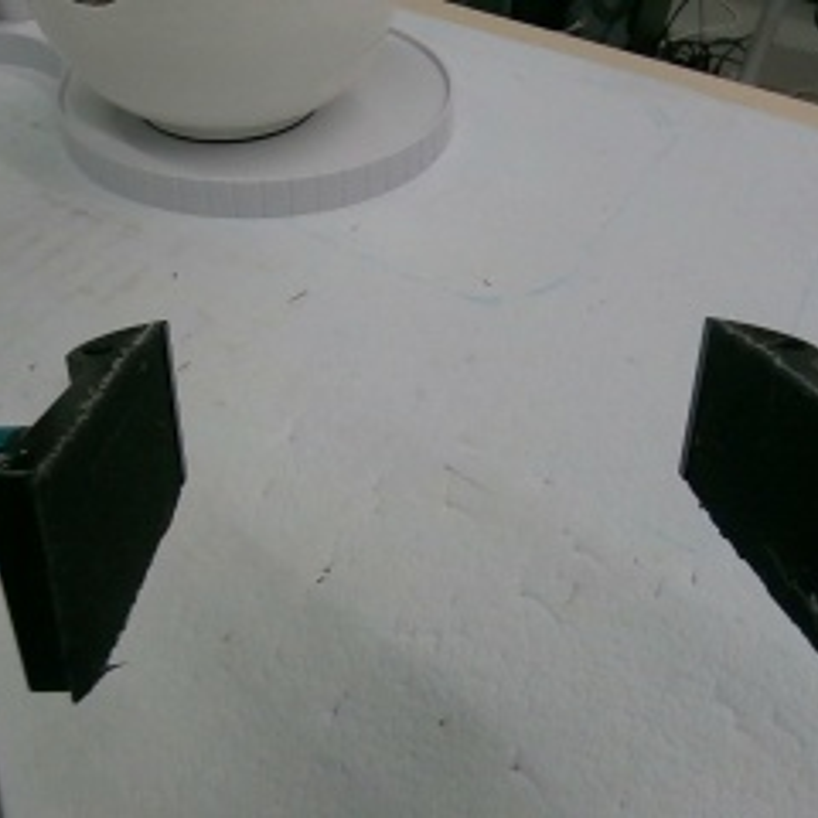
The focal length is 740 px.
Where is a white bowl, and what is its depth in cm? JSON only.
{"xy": [223, 66], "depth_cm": 24.0}
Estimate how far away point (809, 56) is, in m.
1.909
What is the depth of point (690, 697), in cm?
15.4
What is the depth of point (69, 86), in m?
0.308
